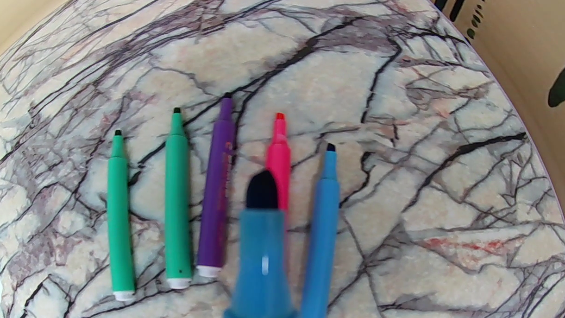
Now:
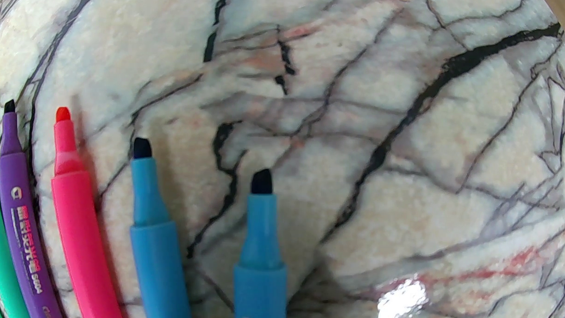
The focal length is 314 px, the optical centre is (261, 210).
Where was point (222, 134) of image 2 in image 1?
[365, 156]
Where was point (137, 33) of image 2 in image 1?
[327, 96]
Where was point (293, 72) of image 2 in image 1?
[397, 138]
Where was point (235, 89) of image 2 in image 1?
[373, 139]
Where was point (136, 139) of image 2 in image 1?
[328, 144]
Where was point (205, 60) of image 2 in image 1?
[361, 122]
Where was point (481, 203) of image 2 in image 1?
[471, 210]
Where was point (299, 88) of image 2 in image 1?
[399, 145]
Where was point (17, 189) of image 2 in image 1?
[229, 143]
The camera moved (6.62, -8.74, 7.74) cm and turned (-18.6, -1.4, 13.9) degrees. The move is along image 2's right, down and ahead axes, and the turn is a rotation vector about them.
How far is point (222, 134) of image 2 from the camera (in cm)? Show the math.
Match in image 1: (365, 156)
Lens distortion: too large to triangulate
Depth ~ 9.1 cm
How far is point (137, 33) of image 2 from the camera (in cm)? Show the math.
Match in image 1: (327, 96)
Lens distortion: too large to triangulate
Depth ~ 9.0 cm
